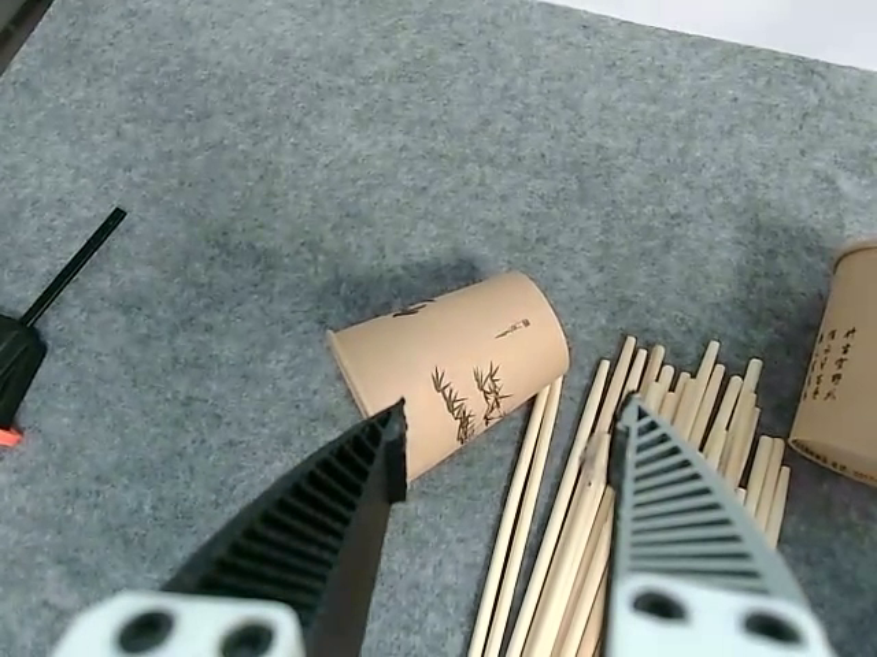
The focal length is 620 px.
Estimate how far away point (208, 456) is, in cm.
29.9
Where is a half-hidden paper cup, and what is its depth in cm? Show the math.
Position in the image: (470, 352)
Endpoints: (362, 411), (544, 295)
Size in pixels = sqrt((544 - 362)**2 + (411 - 295)**2) = 216 px
Actual size ~ 8.9 cm
Distance from the camera = focal length * actual size / size in pixels = 620 * 8.9 / 216 = 25.5 cm
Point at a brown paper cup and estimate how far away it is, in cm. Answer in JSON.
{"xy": [836, 420], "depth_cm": 23.9}
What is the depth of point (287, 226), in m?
0.338
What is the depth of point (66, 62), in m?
0.391
